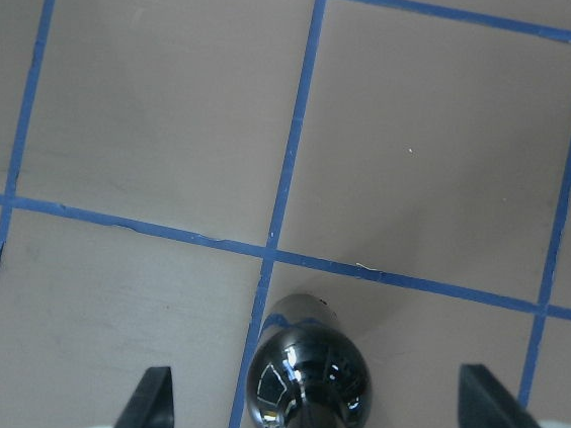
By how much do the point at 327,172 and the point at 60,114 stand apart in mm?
247

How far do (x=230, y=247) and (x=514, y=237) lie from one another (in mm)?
250

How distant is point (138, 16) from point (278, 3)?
0.128 metres

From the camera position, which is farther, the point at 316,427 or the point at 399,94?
the point at 399,94

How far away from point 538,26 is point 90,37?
1.313 feet

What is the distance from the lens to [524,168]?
0.414 m

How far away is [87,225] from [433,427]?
35.6 cm

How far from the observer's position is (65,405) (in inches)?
16.53

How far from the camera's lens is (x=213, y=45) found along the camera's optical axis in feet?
1.370

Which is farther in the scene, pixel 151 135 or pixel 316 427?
pixel 151 135

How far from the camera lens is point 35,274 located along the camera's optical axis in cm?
42.0

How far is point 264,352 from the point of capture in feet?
0.881

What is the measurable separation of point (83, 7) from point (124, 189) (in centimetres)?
17.1

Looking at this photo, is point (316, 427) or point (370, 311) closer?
point (316, 427)

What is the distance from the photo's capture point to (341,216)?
41.6cm

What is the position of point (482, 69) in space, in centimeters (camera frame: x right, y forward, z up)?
(17.4, 41.4, 12.8)

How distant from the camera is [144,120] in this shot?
41.9 cm

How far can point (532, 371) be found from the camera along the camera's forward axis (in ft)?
1.357

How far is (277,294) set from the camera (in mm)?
417

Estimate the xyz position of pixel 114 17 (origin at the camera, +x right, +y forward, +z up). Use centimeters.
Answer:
(-15.5, 41.9, 17.8)

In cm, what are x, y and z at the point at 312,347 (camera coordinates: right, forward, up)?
(1.5, 26.2, -7.4)
